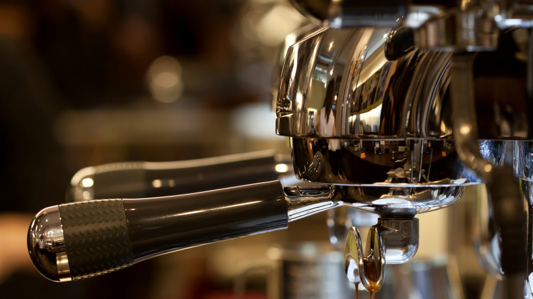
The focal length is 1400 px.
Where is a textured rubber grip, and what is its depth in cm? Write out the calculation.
Position in the image: (95, 237)
Opposite edges: (90, 200), (102, 274)
Span in the image = √((102 - 90)² + (274 - 200)²) = 75 px
Physical span ≈ 3.5 cm
Depth = focal length · physical span / span in the image = 1400 · 3.5 / 75 = 65.3 cm
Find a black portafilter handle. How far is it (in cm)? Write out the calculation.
Position in the image: (147, 227)
Opposite edges: (28, 250), (285, 202)
Span in the image = √((285 - 28)² + (250 - 202)²) = 261 px
Physical span ≈ 12.6 cm
Depth = focal length · physical span / span in the image = 1400 · 12.6 / 261 = 67.6 cm
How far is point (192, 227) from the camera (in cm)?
68.2
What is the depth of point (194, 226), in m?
0.682
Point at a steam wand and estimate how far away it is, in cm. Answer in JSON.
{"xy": [511, 259], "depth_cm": 59.9}
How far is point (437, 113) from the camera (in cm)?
67.6
